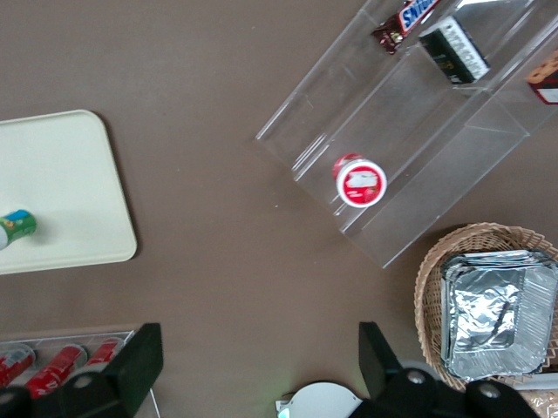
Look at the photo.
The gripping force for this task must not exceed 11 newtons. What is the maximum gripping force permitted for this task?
The maximum permitted gripping force is 11 newtons.

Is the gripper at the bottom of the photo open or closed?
The gripper is open.

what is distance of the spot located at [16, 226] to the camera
55.7 cm

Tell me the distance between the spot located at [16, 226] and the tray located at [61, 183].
10.0 cm

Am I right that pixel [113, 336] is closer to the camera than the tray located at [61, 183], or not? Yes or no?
no

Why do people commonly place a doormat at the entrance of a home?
A doormat allows people to wipe dirt and moisture from their shoes before entering.

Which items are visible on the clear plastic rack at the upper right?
A candy bar, a dark box, a red-and-white round container and a partly visible red box

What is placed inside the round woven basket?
Silver foil trays

